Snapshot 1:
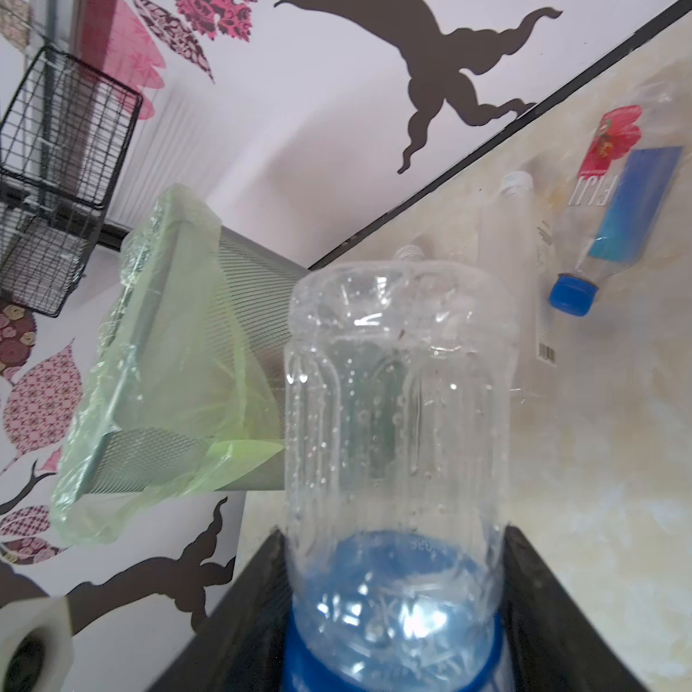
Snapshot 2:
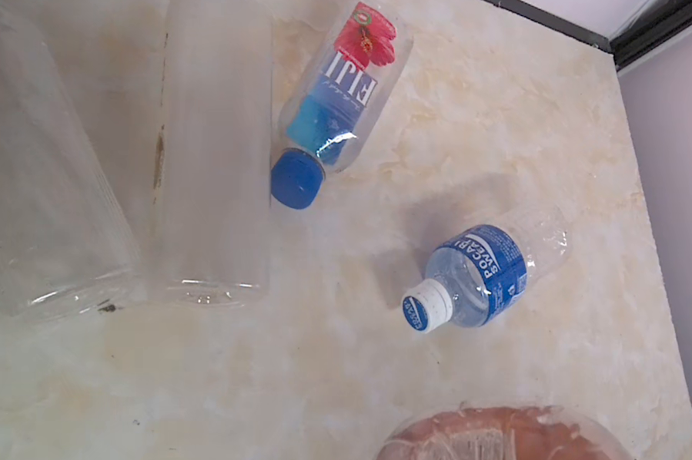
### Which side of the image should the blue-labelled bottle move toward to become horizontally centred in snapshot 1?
left

